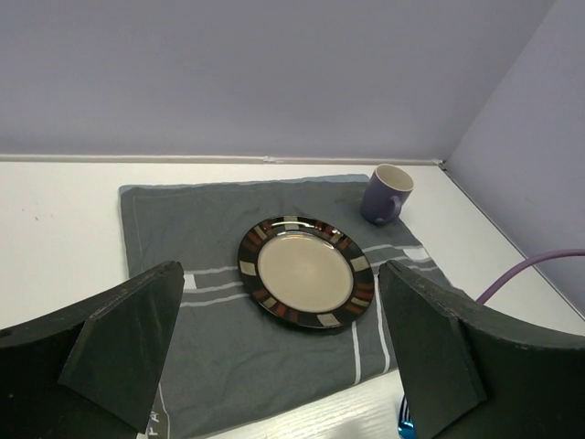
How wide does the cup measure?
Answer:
around 7.3 centimeters
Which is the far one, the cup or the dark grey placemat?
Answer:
the cup
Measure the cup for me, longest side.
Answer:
around 11.9 centimeters
